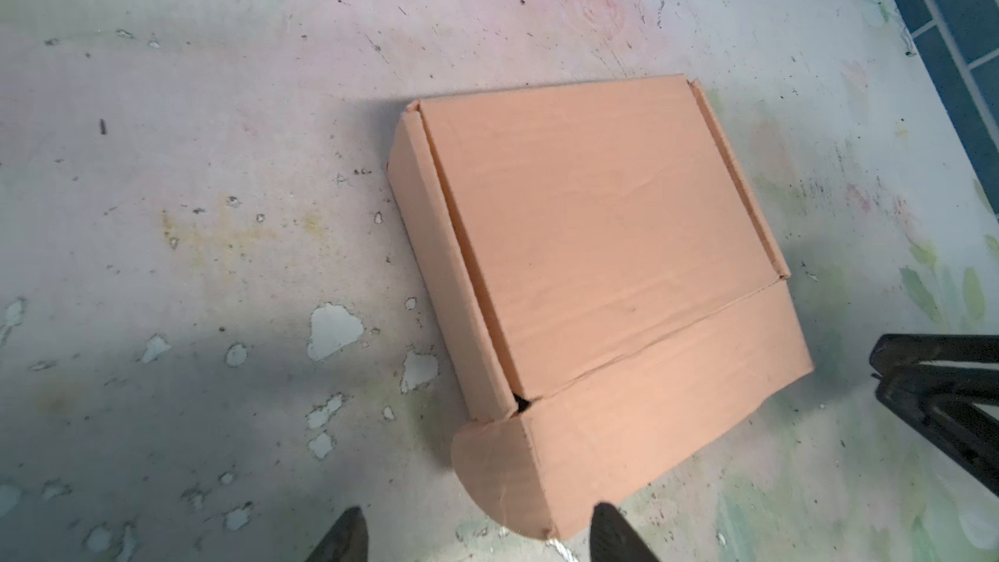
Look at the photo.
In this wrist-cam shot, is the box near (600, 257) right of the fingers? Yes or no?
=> Yes.
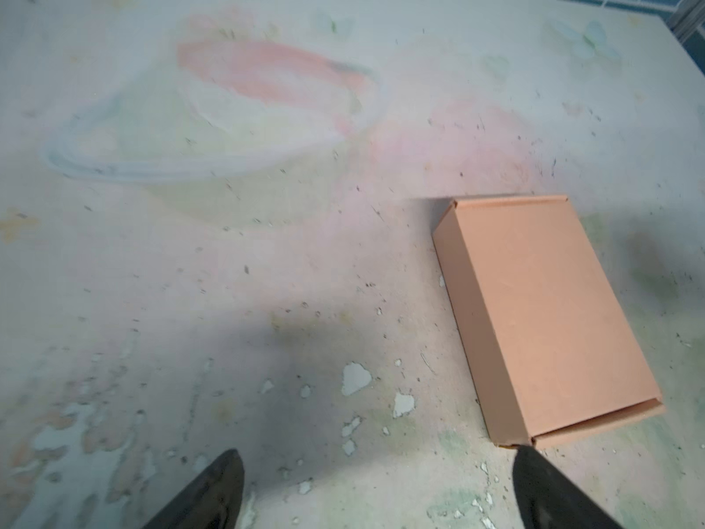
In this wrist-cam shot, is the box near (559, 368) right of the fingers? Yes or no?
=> Yes.
